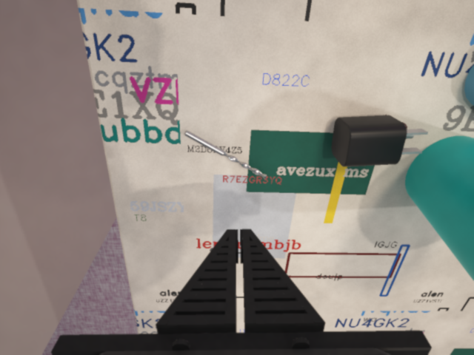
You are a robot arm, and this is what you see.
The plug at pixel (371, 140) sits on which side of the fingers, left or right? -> Aligning the TCP with the plug at pixel (371, 140) requires a shift to the right.
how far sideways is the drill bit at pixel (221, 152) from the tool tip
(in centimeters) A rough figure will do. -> Taken left-right from the claw, the drill bit at pixel (221, 152) is located 1 cm to the left.
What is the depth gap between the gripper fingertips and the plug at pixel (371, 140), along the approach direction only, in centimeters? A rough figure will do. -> Ignoring sideways offset, the plug at pixel (371, 140) is ahead of the fingertips along the approach axis by 5 cm.
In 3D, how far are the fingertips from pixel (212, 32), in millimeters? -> Straight-line range from the fingertips to pixel (212, 32): 114 mm.
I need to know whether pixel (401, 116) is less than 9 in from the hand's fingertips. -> yep
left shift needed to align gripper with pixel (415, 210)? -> nope
